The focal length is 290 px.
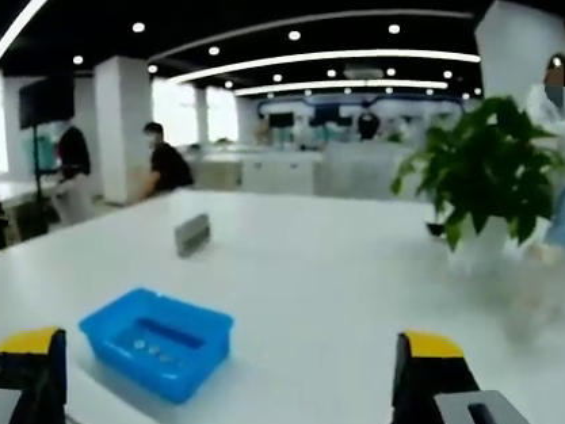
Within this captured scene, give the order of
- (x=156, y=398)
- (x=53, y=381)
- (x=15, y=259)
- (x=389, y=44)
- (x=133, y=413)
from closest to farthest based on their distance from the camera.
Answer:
(x=53, y=381), (x=133, y=413), (x=156, y=398), (x=15, y=259), (x=389, y=44)

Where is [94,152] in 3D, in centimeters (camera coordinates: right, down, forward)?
(-286.5, -90.9, 367.5)

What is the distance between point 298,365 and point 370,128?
4.96 metres

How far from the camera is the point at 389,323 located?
0.39m

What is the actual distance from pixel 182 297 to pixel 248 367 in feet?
0.66

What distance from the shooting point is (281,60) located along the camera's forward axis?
170.77 inches

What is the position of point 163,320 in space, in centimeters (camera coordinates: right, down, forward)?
(-16.5, 15.9, 36.8)

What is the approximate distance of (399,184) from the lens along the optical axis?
2.038 ft

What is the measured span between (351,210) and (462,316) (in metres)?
0.64

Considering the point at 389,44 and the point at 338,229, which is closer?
the point at 338,229

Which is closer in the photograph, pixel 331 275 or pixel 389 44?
pixel 331 275

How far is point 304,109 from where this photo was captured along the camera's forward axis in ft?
15.78

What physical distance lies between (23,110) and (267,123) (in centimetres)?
374.7

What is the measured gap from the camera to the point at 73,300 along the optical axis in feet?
1.31

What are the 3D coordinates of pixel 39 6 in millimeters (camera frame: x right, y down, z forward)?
(-1965, -1778, 1297)

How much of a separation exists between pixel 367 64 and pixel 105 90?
14.320 ft

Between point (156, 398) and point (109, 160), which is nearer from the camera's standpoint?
point (156, 398)

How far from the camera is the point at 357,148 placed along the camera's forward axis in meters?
1.64

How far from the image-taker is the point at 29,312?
328 mm

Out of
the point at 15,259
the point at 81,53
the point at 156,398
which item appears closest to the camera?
the point at 156,398

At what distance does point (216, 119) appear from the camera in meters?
4.74

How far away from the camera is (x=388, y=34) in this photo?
350.8cm

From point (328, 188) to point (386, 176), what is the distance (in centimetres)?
36.0
